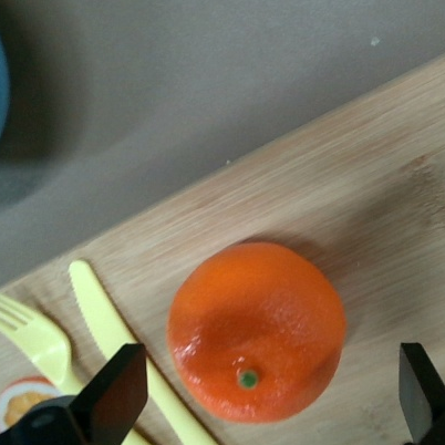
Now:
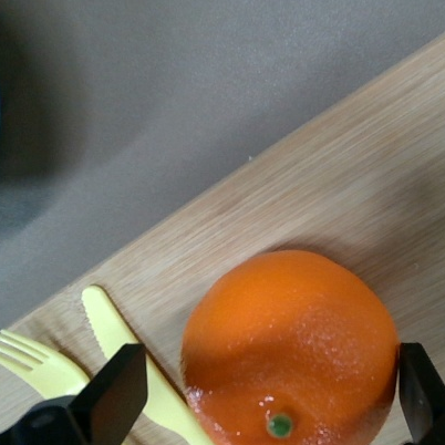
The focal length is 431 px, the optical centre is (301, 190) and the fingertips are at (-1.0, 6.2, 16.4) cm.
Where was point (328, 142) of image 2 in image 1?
[295, 157]
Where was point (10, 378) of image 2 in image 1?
out of view
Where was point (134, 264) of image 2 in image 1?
[119, 243]
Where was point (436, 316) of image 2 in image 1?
[372, 304]
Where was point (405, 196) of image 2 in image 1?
[354, 207]
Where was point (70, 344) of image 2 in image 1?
[53, 309]
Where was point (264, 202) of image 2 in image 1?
[237, 201]
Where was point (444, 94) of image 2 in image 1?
[391, 129]
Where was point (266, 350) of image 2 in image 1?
[240, 321]
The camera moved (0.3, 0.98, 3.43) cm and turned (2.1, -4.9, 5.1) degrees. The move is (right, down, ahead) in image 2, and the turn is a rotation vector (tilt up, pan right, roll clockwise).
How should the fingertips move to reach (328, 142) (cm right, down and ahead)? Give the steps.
Same point in image 1: (295, 157)
Lens distortion: small
Corrected for the turn = (295, 157) rotated by (-2.1, 4.9, -5.1) degrees = (330, 172)
Shift in y = 172 - 142 = 30 px
Pixels from centre = 172 - 190 = -18 px
Depth = (focal length * move down - pixels from centre * move ahead) / shift = (431 * 0.98 - (-18) * 3.43) / 30 = (422.38 - (-61.74)) / 30 = 484.12 / 30 = 16.1 cm
Right of the camera = (x - centre x) * depth / focal length = (328 - 301) * 16.1 / 431 = 1.0 cm
Down from the camera = (y - centre y) * depth / focal length = (142 - 190) * 16.1 / 431 = -1.8 cm
From the fingertips = (right, down, depth) - fingertips = (1.0, -1.8, 16.1) - (-1.0, 6.2, 16.4) = (2.0, -8.0, -0.3) cm
Is that point where the fingertips would close? no
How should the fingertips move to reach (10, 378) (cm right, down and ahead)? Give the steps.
Same point in image 1: out of view, so can't triangulate
Estimated depth ~ 20.6 cm
Right of the camera ~ -14.1 cm
Down from the camera ~ 9.1 cm
From the fingertips = (right, down, depth) - fingertips = (-14.1, 9.1, 20.6) - (-1.0, 6.2, 16.4) = (-13.1, 2.9, 4.2) cm
Is that point where the fingertips would close? no
